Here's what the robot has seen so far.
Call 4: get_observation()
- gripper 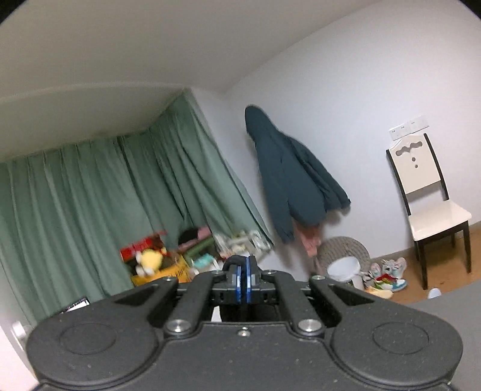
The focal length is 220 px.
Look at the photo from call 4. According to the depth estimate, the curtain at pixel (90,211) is 1.27 metres from the camera.
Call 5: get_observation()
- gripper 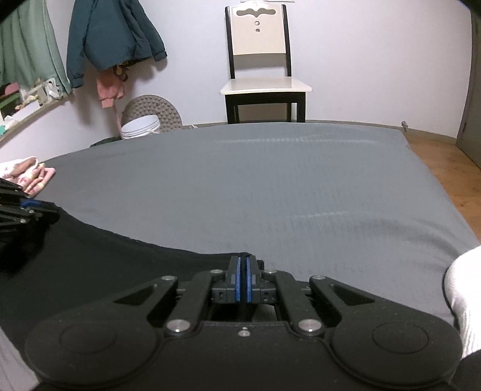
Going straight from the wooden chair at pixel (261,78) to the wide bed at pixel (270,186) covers 1.12 metres.
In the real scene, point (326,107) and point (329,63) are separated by 0.32 metres, point to point.
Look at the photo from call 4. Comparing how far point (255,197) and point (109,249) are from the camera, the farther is point (255,197).
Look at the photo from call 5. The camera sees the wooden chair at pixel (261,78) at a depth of 1.14 metres.
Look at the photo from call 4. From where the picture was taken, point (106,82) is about 1.04 metres away.
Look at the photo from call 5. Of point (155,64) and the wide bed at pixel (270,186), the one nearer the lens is the wide bed at pixel (270,186).
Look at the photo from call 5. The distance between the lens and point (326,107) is 1.36 metres.
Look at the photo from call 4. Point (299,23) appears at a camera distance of 1.19 metres.
